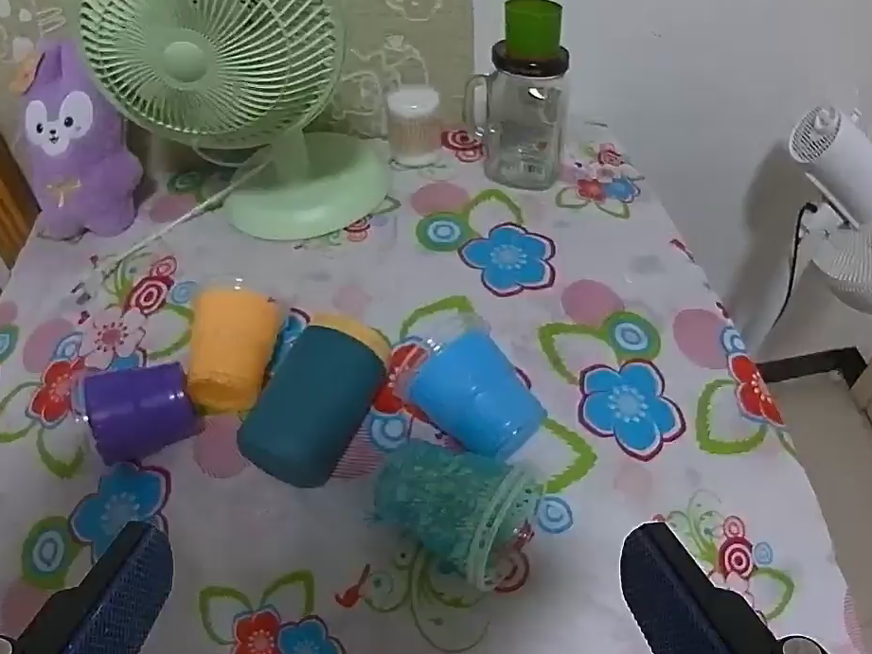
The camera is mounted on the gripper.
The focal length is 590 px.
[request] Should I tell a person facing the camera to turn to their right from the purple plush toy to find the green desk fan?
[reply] no
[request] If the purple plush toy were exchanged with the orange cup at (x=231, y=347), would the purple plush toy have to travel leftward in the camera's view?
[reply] no
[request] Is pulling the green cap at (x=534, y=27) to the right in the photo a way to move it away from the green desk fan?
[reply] yes
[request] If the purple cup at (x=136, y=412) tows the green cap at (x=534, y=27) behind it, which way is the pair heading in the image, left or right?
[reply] left
